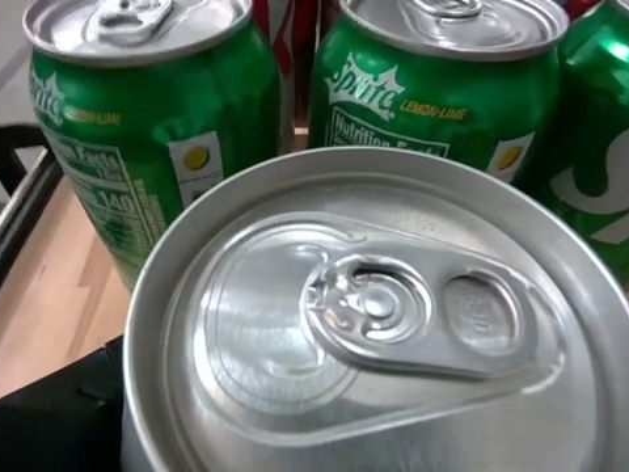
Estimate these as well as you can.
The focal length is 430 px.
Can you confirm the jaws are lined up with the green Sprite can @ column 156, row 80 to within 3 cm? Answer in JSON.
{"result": false}

